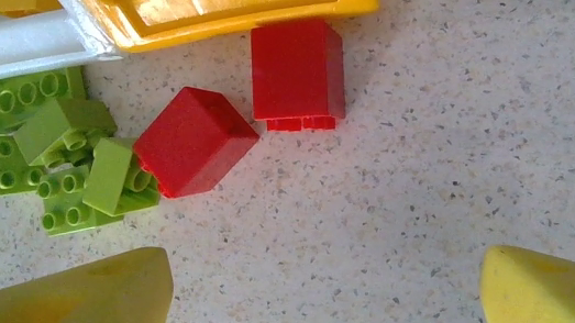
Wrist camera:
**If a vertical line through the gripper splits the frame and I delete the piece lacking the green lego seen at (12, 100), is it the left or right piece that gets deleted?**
right

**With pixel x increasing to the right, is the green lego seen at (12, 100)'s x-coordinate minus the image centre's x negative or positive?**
negative

